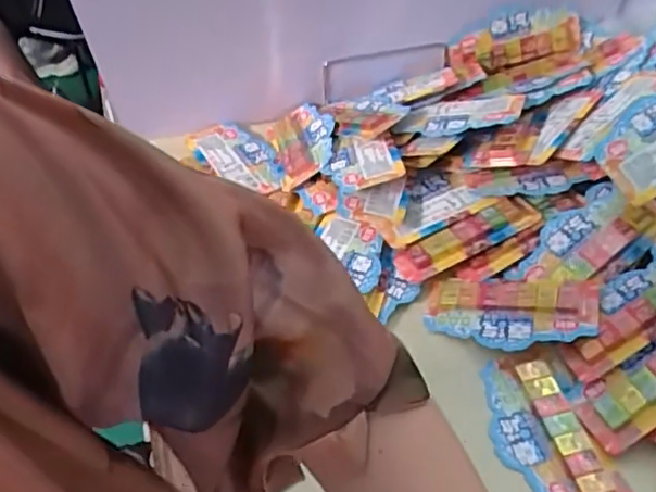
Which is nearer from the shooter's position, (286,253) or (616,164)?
(286,253)

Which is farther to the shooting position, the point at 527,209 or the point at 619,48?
the point at 619,48

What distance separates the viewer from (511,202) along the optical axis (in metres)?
0.62

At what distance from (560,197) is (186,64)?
52.7cm

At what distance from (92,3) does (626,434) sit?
82.5cm

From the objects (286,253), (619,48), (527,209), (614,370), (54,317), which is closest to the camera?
(54,317)

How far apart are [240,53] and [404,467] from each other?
2.107ft

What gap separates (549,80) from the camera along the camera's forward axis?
0.69m

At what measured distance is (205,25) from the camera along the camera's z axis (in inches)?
30.50

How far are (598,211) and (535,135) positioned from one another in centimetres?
10.7

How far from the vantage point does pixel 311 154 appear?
69.5 centimetres

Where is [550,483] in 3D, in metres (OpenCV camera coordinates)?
(0.164, 0.176, 0.465)

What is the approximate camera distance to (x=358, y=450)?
25.2cm

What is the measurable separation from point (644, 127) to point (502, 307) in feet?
0.65

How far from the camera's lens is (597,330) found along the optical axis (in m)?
0.52

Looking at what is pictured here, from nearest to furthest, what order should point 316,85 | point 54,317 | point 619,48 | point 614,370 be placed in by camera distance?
point 54,317 < point 614,370 < point 619,48 < point 316,85

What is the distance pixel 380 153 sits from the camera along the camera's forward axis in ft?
2.13

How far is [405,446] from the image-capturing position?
0.832ft

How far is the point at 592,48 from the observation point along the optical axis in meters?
0.71

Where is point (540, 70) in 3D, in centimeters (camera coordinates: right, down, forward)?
(23.3, -19.3, 70.8)

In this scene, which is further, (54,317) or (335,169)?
(335,169)

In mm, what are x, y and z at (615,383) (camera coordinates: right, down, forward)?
(224, 107, 491)

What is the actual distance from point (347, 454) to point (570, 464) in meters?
0.29
